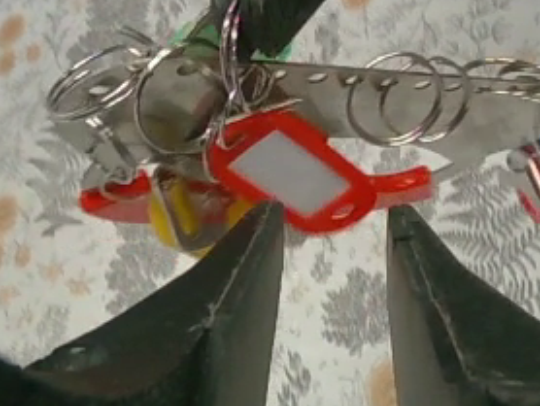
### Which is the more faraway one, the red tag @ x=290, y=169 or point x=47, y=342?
Point x=47, y=342

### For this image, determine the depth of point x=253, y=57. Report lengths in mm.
Approximately 147 millimetres

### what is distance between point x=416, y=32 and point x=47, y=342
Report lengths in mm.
Approximately 401 millimetres

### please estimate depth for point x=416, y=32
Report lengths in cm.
Approximately 57.8 centimetres

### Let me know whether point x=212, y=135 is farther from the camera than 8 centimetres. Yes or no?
Yes

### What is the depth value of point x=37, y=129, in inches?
Approximately 29.9 inches

